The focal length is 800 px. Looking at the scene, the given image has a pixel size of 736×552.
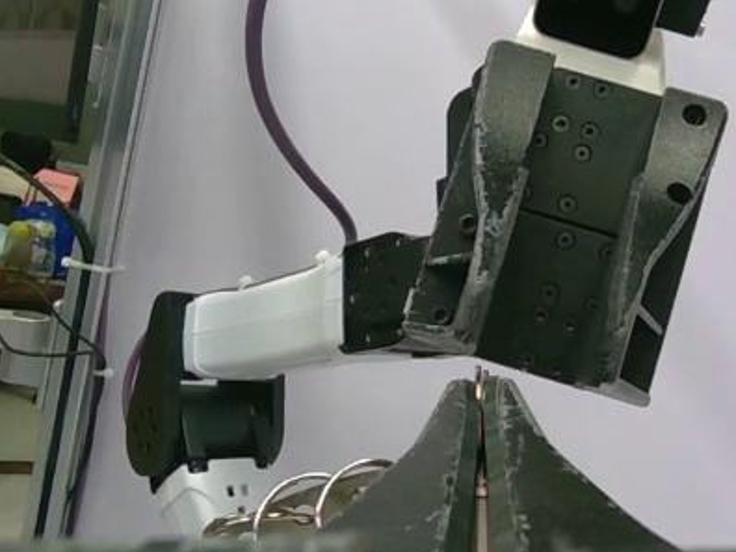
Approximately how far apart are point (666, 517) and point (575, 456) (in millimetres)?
113

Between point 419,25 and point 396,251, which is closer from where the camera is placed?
point 396,251

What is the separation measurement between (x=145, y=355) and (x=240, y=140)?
0.233 metres

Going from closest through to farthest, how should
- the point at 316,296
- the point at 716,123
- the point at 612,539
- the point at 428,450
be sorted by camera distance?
the point at 612,539, the point at 428,450, the point at 716,123, the point at 316,296

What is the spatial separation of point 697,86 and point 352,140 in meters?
0.320

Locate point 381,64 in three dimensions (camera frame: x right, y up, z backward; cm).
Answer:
(1.5, 18.6, -72.0)

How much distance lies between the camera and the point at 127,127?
72.0 cm

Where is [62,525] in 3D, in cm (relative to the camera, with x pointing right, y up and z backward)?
(-26.8, -22.3, -75.2)

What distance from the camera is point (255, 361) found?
0.496 metres

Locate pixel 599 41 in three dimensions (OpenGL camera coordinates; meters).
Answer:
(0.082, 0.082, -0.275)

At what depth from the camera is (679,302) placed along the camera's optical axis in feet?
2.380

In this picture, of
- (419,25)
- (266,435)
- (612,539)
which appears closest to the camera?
(612,539)

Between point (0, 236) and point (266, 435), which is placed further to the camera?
point (0, 236)

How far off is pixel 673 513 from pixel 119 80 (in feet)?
2.101

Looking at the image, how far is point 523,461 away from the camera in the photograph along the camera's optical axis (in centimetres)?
9.9

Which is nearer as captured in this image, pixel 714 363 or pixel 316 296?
pixel 316 296

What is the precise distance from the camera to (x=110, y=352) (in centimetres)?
74.5

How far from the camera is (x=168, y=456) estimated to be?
1.816 feet

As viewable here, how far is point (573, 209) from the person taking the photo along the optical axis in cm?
26.0

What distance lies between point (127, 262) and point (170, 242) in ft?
0.134

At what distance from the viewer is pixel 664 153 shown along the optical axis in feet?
0.793

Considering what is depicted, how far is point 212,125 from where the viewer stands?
725 mm

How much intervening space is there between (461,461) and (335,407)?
26.14 inches
